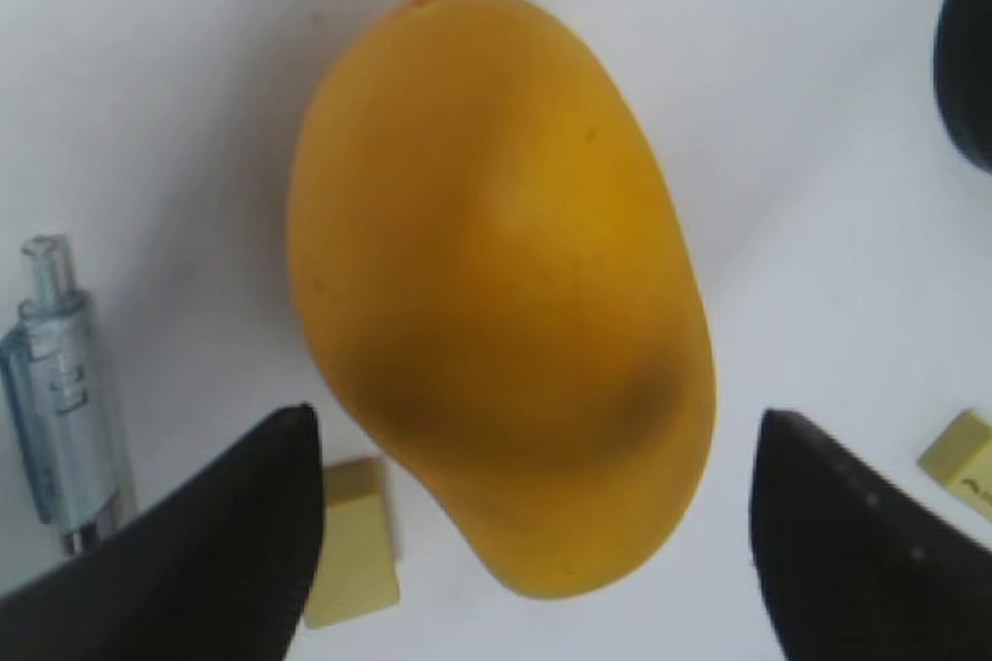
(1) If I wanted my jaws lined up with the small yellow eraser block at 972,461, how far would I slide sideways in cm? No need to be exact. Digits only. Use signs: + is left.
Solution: -12
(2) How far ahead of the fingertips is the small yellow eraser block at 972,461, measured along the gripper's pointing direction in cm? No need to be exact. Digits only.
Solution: 9
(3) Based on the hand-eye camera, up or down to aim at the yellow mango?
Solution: up
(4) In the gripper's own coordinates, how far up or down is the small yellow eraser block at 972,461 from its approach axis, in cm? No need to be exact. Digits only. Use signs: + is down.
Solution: 6
